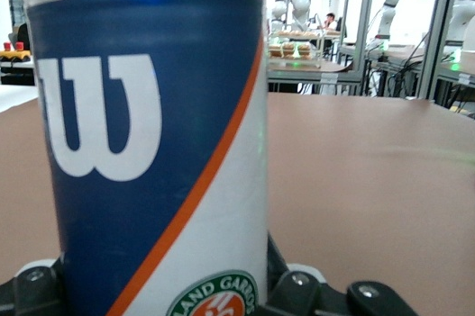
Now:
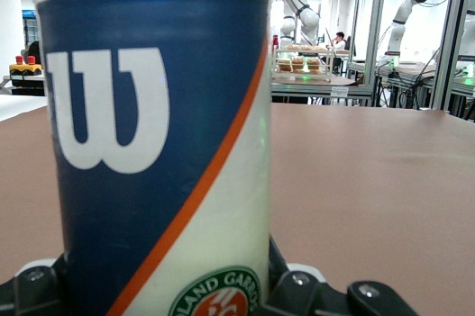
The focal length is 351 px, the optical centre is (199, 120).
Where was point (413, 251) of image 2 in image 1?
[391, 250]
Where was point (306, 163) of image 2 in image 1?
[294, 159]
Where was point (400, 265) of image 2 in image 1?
[379, 264]
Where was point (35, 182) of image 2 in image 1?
[30, 183]
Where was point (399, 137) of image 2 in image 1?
[385, 129]
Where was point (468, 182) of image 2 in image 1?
[447, 177]
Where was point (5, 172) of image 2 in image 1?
[0, 172]
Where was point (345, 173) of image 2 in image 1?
[331, 169]
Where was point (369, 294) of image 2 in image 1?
on the gripper
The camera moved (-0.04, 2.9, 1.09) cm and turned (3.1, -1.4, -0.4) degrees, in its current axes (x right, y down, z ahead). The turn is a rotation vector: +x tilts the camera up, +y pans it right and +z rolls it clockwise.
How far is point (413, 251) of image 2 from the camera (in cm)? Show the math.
In image 1: (391, 250)
Lens distortion: small
Without the rotation = (391, 250) rotated by (-3.1, 1.4, 0.4) degrees = (406, 276)
Disparity in y = 276 - 251 = 25 px
Pixels from centre = 276 - 120 = 156 px
Depth = (focal length * move down - pixels from centre * move ahead) / disparity = (351 * 2.9 - 156 * 1.09) / 25 = (1017.9 - 170.04) / 25 = 847.86 / 25 = 33.9 cm
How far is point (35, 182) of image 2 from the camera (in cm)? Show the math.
In image 1: (30, 183)
Lens distortion: small
Without the rotation = (30, 183) rotated by (-3.1, 1.4, 0.4) degrees = (38, 201)
Disparity in y = 201 - 182 = 19 px
Pixels from centre = 201 - 120 = 81 px
Depth = (focal length * move down - pixels from centre * move ahead) / disparity = (351 * 2.9 - 81 * 1.09) / 19 = (1017.9 - 88.29) / 19 = 929.61 / 19 = 48.9 cm
